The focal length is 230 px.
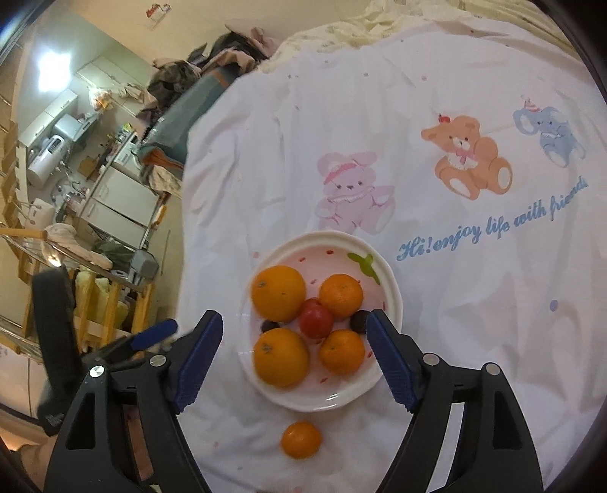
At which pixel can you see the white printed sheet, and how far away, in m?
(253,442), 0.208 m

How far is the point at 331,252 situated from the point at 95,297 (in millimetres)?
1825

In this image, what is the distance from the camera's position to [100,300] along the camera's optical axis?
1.270m

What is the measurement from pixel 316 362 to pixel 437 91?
1.402ft

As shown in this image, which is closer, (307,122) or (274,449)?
(274,449)

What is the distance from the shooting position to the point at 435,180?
222 mm

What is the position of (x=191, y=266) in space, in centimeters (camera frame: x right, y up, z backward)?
(-17.3, -2.2, -36.4)

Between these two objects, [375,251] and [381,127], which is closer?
[375,251]

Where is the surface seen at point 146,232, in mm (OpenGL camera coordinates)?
(-1573, 218, -2132)

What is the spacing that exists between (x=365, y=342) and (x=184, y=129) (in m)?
0.581

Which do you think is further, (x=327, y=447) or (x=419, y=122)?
(x=419, y=122)

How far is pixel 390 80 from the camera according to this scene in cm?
32.1

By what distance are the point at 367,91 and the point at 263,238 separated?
1.085ft

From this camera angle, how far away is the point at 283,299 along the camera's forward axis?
0.238m

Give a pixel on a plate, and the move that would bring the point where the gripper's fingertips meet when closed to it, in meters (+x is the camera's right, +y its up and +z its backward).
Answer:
(391, 296), offset (0.088, -0.004, -0.071)

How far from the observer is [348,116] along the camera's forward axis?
34.8 cm

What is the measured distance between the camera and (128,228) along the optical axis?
2.001 meters

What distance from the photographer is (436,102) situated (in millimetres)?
250

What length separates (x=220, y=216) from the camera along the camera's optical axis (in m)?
0.404
